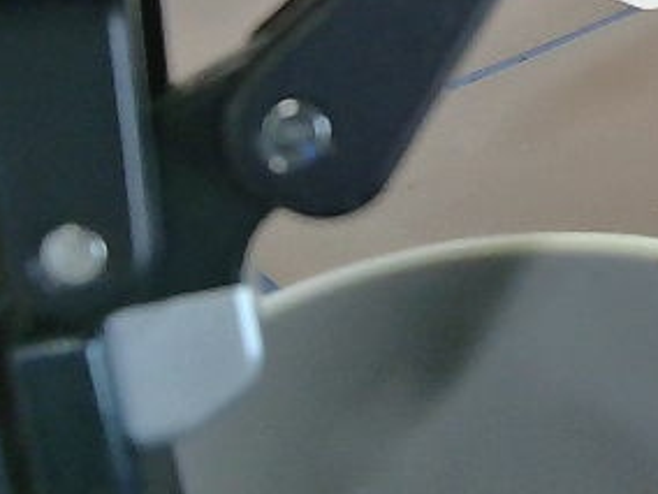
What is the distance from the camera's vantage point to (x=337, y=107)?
0.09 meters

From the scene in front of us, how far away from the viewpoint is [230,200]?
0.295 ft

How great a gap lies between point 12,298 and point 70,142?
0.01 m

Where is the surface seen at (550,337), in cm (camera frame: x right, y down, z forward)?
(3.1, 1.3, 14.8)

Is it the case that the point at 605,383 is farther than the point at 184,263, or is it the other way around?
the point at 605,383

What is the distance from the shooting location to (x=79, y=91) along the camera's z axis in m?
0.09

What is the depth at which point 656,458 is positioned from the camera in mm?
146

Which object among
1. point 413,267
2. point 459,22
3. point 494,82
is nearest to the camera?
point 459,22

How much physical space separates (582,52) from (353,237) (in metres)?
0.27

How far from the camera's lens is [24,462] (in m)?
0.10

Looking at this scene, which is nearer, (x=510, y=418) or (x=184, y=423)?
(x=184, y=423)

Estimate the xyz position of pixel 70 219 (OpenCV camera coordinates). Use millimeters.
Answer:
(-21, -2, 88)

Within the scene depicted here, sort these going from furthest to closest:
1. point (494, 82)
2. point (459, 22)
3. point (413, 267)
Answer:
point (494, 82) > point (413, 267) > point (459, 22)

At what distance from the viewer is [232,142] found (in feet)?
0.28

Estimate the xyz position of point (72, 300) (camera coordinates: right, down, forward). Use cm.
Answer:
(-2.1, 0.4, 9.1)

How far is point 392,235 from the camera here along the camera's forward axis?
0.56 metres

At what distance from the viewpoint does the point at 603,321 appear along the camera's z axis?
144 mm

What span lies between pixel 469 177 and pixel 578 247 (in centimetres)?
46.2

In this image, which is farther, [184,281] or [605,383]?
[605,383]

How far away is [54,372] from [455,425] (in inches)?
2.98

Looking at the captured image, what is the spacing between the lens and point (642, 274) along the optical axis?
13.9 centimetres

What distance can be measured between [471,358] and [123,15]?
0.08 meters
